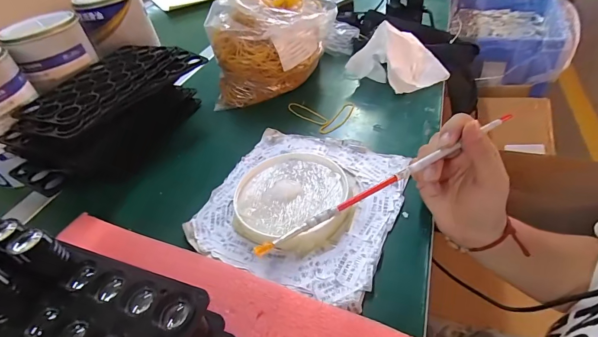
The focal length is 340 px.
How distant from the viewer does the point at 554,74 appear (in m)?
1.177

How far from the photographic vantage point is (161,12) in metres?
0.963

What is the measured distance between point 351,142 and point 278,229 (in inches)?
6.17

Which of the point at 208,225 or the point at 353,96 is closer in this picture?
the point at 208,225

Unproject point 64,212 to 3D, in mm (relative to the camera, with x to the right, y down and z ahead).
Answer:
(-291, 55, 418)

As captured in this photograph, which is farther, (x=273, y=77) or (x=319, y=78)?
(x=319, y=78)

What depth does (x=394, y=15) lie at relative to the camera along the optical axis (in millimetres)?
608

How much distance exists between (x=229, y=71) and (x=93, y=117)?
0.651 ft

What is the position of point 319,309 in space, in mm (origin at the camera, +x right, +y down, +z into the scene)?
(16, 109, 263)

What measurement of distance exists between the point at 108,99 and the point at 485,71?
131.0 cm

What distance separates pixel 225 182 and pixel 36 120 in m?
0.218

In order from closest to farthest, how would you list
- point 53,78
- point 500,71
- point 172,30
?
point 53,78
point 172,30
point 500,71

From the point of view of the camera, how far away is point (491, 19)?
4.622ft

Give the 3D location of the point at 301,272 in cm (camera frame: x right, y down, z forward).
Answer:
(0.2, 9.2, 29.9)

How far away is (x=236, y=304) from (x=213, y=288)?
2.8cm

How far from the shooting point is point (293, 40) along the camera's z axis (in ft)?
1.547

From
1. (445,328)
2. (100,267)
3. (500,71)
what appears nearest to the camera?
(100,267)

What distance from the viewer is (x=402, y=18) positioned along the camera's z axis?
60.0 cm

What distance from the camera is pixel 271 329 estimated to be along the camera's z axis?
0.845ft

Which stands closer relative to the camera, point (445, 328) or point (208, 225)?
point (208, 225)

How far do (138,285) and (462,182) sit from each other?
0.894ft

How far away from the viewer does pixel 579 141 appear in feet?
6.123

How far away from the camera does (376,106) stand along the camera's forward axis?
480 mm
